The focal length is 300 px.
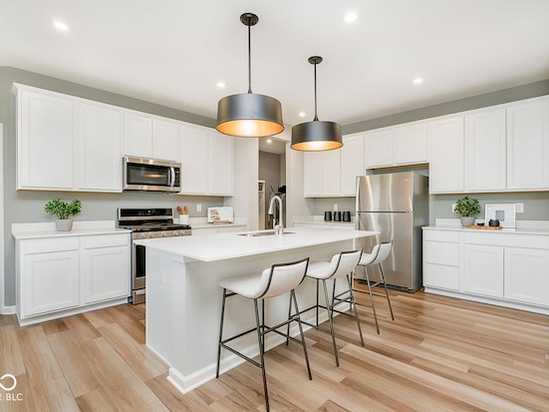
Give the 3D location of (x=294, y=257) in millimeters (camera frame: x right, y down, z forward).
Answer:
(181, 467, 2698)

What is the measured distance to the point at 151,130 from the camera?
415cm

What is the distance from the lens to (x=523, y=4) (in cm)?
224

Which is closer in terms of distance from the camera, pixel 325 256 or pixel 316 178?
pixel 325 256

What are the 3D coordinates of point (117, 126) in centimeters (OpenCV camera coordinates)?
(-199, -101, 384)

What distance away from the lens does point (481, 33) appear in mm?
2615

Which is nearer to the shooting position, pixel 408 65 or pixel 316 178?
pixel 408 65

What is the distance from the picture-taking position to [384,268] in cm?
432

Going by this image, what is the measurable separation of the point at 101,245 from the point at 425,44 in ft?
13.0

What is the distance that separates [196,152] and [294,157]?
1.87 metres

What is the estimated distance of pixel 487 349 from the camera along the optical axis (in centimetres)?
246

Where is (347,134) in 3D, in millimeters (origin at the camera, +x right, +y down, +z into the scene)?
(1345, -1321, 5519)

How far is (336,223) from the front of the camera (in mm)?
5152

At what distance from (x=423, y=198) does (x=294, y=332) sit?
2834 mm

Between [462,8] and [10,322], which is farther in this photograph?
[10,322]

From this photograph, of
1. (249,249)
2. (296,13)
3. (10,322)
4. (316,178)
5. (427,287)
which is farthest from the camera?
(316,178)

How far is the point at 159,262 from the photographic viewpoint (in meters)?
2.28

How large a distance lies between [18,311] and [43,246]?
0.76 metres

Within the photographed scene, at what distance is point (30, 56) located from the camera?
3.07 m

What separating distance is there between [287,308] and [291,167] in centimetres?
335

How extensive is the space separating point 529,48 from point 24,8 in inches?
174

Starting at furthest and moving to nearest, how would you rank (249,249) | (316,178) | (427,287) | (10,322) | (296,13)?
(316,178), (427,287), (10,322), (296,13), (249,249)

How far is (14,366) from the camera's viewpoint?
88.7 inches
